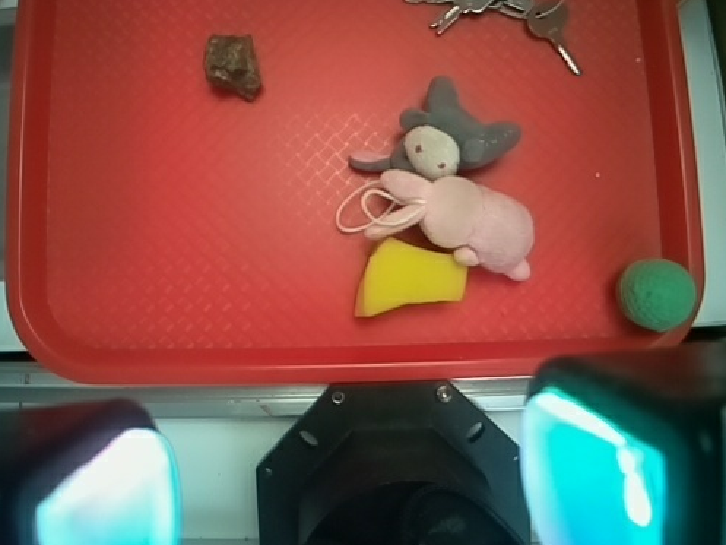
What is the distance between the camera and the plush mouse at 443,149? Report lengths in centimetres. Leave out the unit. (Use 'n/a' if it's out of view.) Answer: 24.4
The spot at pixel 644,273 to the spot at pixel 51,395, how far? Report lengths in centimetres. Leave out the unit. Answer: 35.0
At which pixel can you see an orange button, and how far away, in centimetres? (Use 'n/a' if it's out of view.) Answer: n/a
